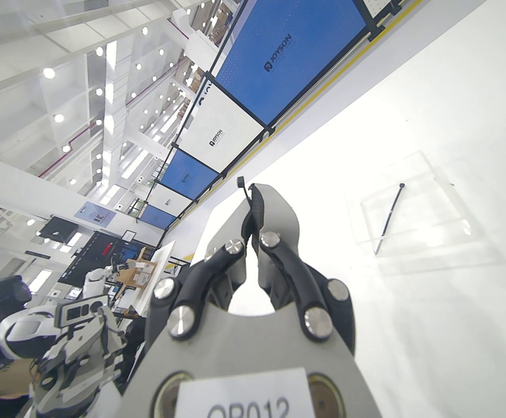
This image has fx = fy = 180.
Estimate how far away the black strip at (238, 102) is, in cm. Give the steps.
Physical span ≈ 104.5 cm
Edge pixels: (205, 72), (267, 128)
Span in pixels = √((267 - 205)² + (128 - 72)²) = 84 px
Depth = focal length · physical span / span in pixels = 180 · 104.5 / 84 = 223.9 cm
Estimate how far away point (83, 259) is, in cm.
337.5
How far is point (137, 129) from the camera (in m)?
5.103
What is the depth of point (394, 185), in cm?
24.6
